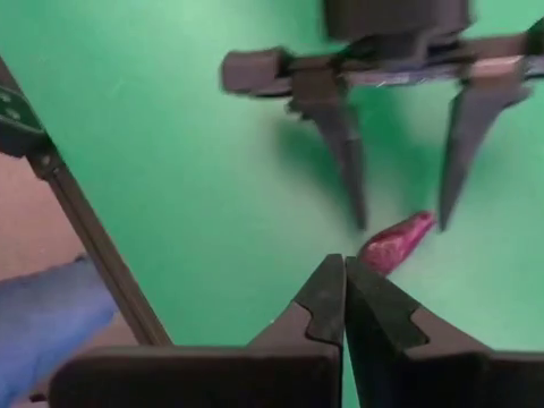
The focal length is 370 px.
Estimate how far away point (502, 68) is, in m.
0.167
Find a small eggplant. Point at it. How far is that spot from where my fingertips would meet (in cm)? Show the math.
Where the fingertips would meet: pixel (348, 267), depth ≈ 10.9 cm
Small eggplant: pixel (390, 247), depth ≈ 21.9 cm
Ahead = object depth − fingertip depth = 21.9 − 10.9 = 11.0 cm
Right of the fingertips ≈ 3.6 cm
Down from the fingertips ≈ 0.7 cm
Distance = √(ahead² + right² + down²) = √(11.0² + 3.6² + 0.7²) = 11.6 cm
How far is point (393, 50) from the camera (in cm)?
16.8
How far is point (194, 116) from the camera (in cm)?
27.4
